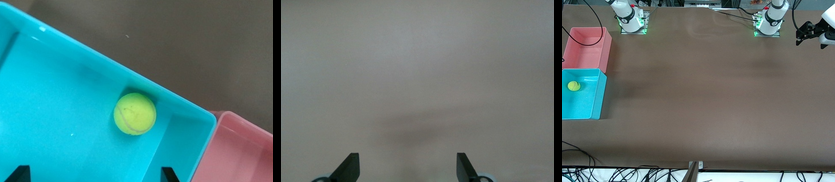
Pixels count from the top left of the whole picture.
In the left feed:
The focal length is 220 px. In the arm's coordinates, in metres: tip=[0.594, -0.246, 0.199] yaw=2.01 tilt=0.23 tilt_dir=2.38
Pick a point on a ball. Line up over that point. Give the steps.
Ball: at (134, 113)
Where the gripper would land: (77, 123)
Error right in the picture ~ 0.078 m
Error up in the picture ~ 0.022 m
Picture right, in the arm's axes = (cos(yaw), sin(yaw)) = (cos(2.01), sin(2.01)) = (-0.425, 0.905)
Picture up, in the arm's axes = (-sin(yaw), cos(yaw)) = (-0.905, -0.425)
Move = error right * picture right + error up * picture up = 0.078 * (-0.425, 0.905) + 0.022 * (-0.905, -0.425) = (-0.053, 0.061) m
Goal = tip + move = (0.594, -0.246) + (-0.053, 0.061) = (0.541, -0.185) m
Distance to move = sqrt((-0.053)**2 + 0.061**2) = 0.081 m
Lined up to begin with (within 0.02 m)? 0.081 >= 0.02, so no
